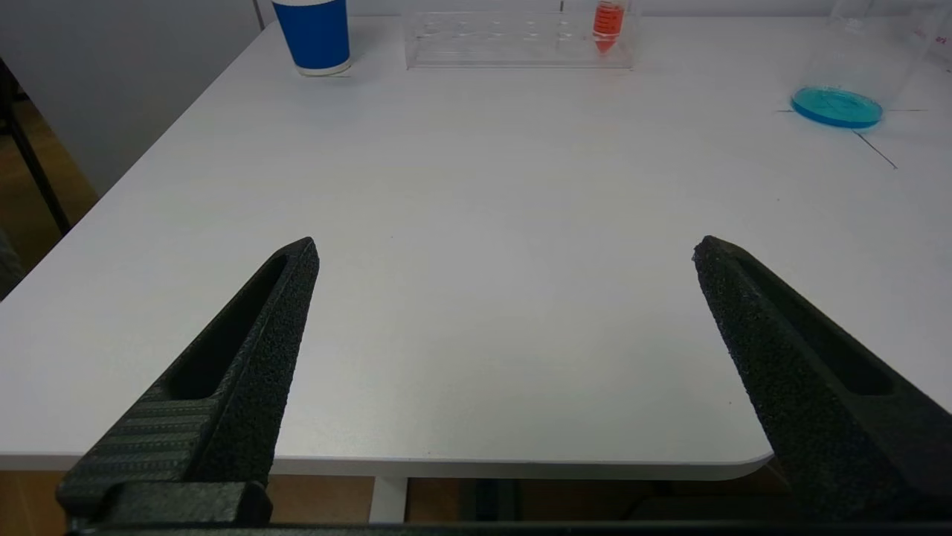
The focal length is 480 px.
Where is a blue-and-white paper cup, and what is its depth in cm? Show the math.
Pixel: (312, 45)
Edge pixels: (286, 38), (347, 34)
Apparent size = √((347 − 286)² + (38 − 34)²) = 61 px
True size ≈ 6.1 cm
Depth = focal length × true size ÷ apparent size = 480 × 6.1 ÷ 61 = 48.0 cm
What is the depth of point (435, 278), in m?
0.291
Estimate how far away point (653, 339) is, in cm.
25.6
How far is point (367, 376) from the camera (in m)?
0.242
